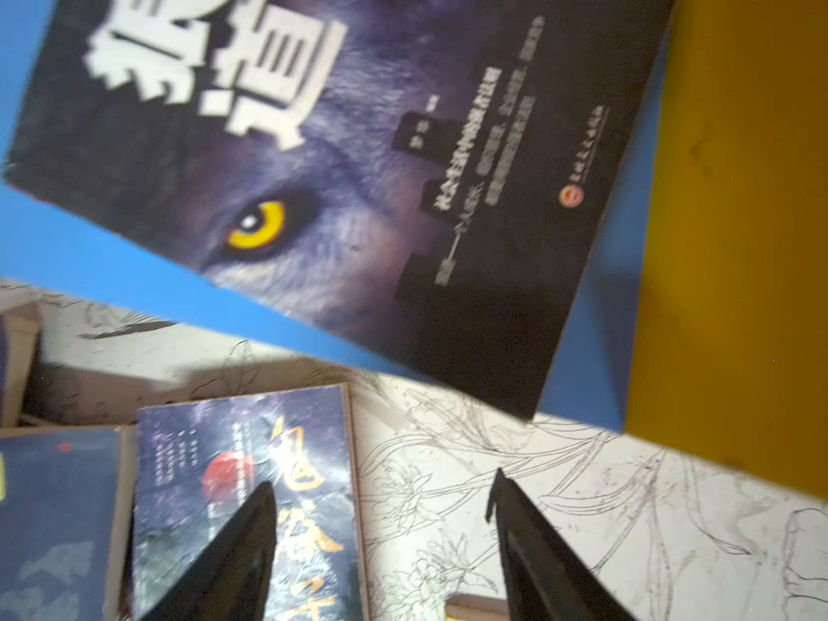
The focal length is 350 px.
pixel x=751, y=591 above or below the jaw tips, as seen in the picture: Below.
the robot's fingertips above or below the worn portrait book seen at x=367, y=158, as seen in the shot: Below.
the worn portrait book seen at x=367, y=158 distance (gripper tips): 4 inches.
